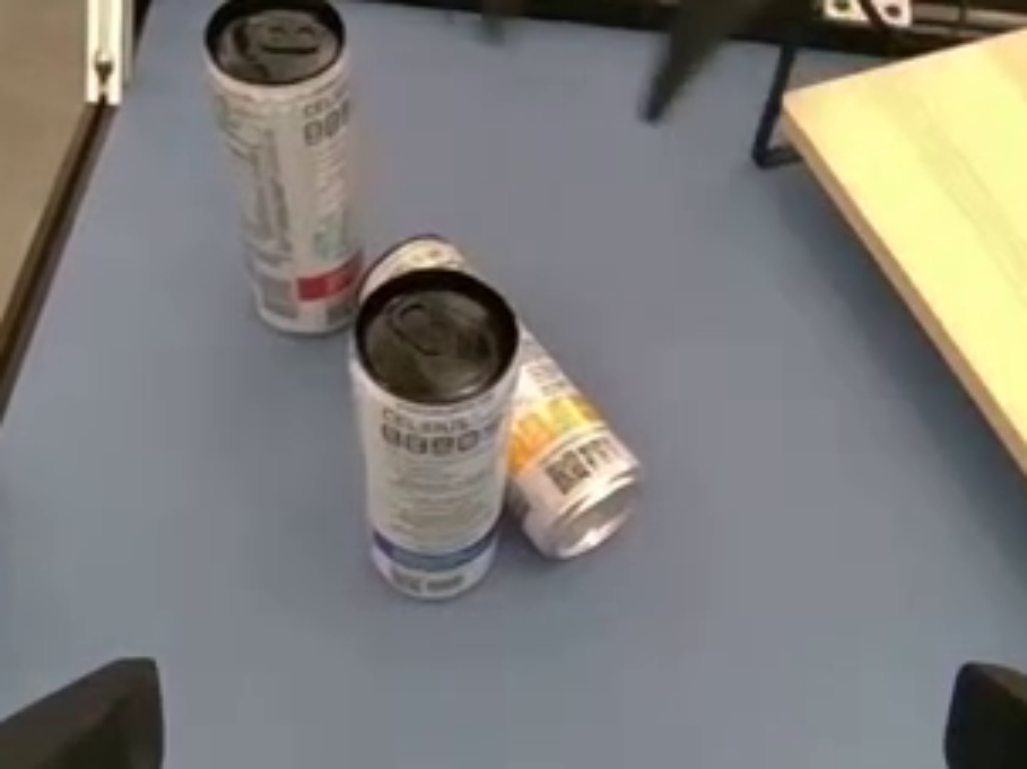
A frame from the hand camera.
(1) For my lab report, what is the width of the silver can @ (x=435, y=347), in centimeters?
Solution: It measures about 5.0 cm.
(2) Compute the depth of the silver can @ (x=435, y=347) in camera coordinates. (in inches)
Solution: Around 13.9 in.
